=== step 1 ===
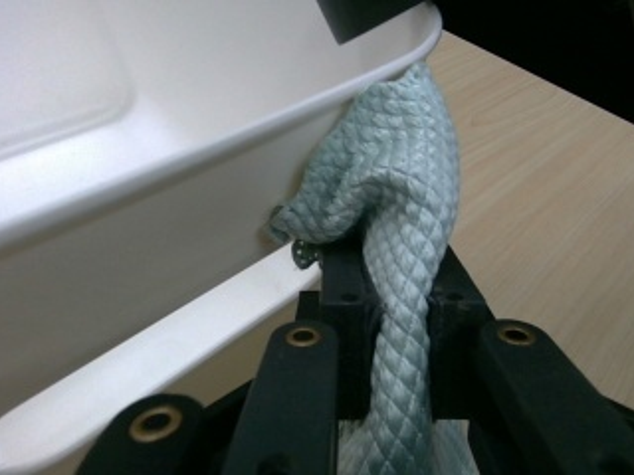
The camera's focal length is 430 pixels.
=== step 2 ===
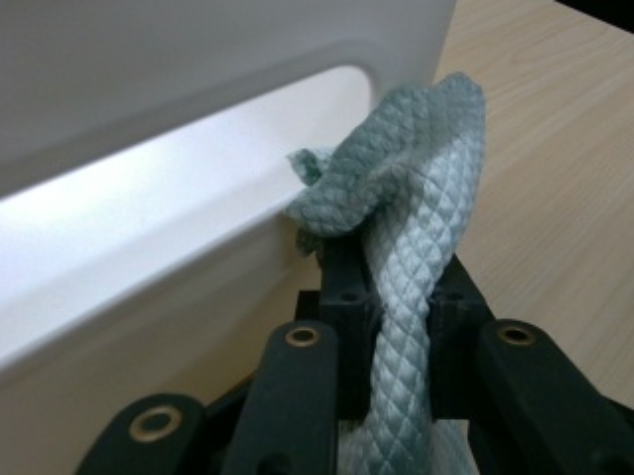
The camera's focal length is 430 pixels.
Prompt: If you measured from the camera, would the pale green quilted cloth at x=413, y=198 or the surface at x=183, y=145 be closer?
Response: pale green quilted cloth at x=413, y=198

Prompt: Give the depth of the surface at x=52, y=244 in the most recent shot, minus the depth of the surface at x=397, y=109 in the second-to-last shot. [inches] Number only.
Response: 3.8

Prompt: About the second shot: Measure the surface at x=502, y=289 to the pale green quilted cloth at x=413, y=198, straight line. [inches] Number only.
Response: 4.5

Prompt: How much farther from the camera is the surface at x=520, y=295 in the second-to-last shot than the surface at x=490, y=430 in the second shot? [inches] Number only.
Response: 6.6

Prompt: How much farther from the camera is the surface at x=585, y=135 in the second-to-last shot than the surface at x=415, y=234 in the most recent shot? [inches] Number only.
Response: 10.0

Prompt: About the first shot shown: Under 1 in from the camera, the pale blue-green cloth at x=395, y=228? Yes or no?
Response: no

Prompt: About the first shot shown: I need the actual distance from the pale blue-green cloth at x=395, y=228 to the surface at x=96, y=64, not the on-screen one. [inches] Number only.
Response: 10.5

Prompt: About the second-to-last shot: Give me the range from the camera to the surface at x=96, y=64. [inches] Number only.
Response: 10.9

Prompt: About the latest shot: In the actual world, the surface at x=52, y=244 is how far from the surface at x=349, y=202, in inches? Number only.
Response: 5.9

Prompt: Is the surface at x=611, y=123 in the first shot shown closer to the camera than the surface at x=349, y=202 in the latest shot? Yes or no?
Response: no

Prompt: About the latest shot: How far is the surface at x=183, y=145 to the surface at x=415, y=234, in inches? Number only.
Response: 6.6

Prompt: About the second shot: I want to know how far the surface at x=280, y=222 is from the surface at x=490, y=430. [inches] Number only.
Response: 2.3

